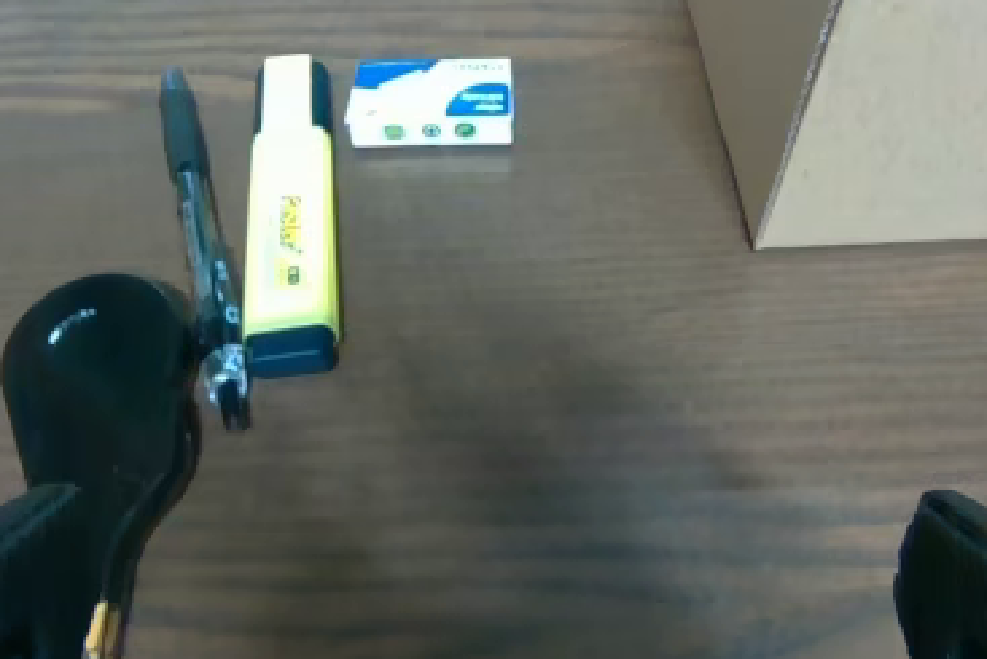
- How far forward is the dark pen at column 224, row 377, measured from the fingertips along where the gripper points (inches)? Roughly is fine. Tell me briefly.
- Approximately 4 in.
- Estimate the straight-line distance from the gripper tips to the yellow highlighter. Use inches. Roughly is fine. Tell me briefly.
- The gap is 7 in.
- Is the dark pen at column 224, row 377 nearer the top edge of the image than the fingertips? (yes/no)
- Yes.
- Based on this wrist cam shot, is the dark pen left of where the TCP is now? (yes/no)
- Yes
